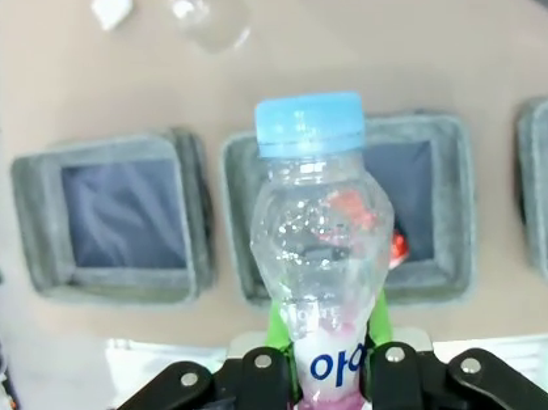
Need depth of the surface at column 11, row 309 from the camera. Give it in cm. Depth: 203.9 cm.
What is the distance between the camera and the surface at column 206, row 290 (cm)? Estimated at 68.4 cm.
How far does the camera sit from the surface at column 240, row 113 (cm)? Looks like 62.3 cm.
How far back from the lens is the surface at column 405, row 79 (cm)? About 56.4 cm.
So how far away from us is the surface at column 206, row 180 in this picture (cm)? 65.1 cm, roughly.
How far does the surface at column 104, row 206 lie from the point of view of this shot (cm)? Its depth is about 69.6 cm.
From this vantage point, how far off is the surface at column 81, row 388 (cm)? Somewhere near 200.5 cm.
Give an estimate of the distance between the surface at column 240, row 113 and the surface at column 11, row 309. Give it in cm. Roughly 197.7 cm in a straight line.
